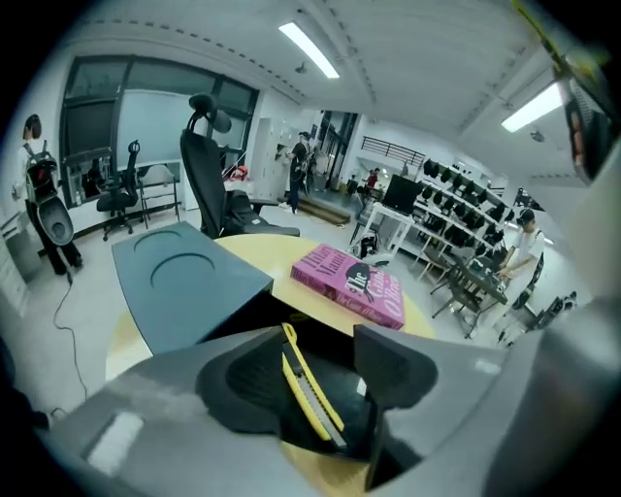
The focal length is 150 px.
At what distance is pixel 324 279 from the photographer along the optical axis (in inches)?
11.95

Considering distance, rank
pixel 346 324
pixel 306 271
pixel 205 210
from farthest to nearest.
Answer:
pixel 205 210, pixel 306 271, pixel 346 324

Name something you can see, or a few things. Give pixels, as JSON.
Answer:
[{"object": "utility knife", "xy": [313, 402]}]

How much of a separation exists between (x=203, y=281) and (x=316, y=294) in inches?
8.29

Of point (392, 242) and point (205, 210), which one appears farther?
point (392, 242)

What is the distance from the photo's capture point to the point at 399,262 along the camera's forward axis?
7.544ft

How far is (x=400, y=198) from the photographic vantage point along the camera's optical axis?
1815 mm

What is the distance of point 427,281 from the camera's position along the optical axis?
2032 mm

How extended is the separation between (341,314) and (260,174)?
10.939ft

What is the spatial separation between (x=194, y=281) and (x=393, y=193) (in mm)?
2288

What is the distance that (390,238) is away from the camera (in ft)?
8.327

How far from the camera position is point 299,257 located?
1.312ft

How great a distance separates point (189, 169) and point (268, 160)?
2971 millimetres

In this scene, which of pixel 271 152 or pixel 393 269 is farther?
pixel 271 152

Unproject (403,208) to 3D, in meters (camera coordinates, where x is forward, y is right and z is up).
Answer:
(1.838, 1.253, 0.626)

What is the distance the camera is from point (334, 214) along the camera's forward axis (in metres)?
3.277

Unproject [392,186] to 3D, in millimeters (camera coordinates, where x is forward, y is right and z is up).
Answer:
(1819, 1100, 925)

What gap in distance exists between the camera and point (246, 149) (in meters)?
2.801
